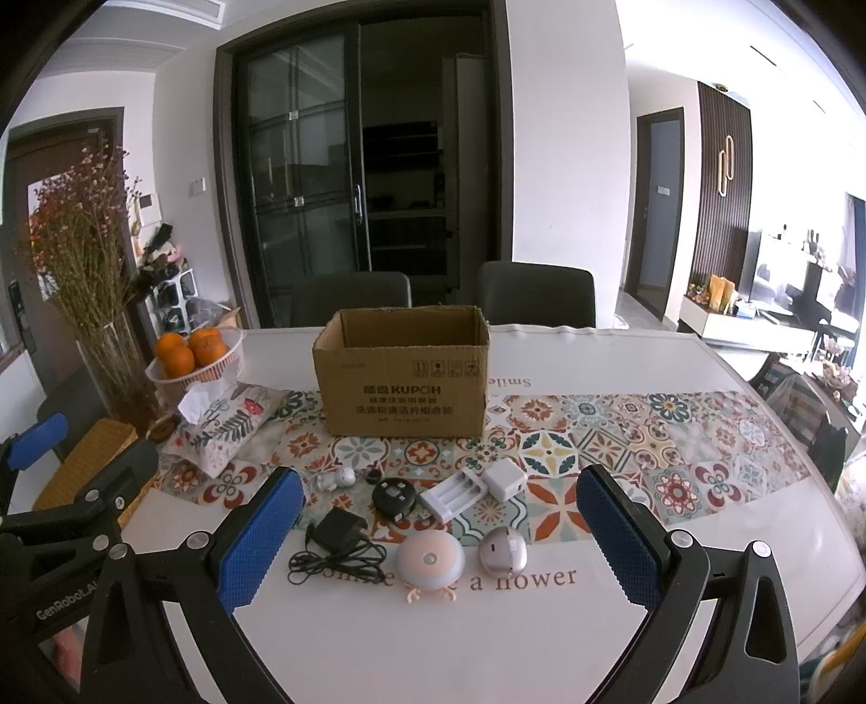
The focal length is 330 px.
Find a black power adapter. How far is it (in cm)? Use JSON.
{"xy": [338, 528], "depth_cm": 32.8}
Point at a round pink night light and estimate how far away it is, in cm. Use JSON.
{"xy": [430, 563], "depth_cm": 29.0}
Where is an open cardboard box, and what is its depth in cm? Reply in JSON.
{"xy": [403, 373], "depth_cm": 42.8}
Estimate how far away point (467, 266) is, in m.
1.786
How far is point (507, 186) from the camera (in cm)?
133.8
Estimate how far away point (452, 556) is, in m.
0.298
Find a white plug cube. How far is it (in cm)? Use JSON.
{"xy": [504, 479], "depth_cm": 38.5}
